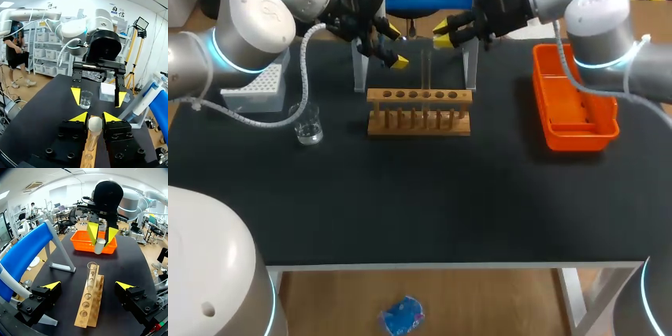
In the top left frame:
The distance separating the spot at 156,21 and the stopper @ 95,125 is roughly 3.01 metres.
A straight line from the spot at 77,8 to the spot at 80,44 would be 2.44 metres long.
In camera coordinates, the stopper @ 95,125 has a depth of 0.09 metres.
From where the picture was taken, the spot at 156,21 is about 1.28 metres away.
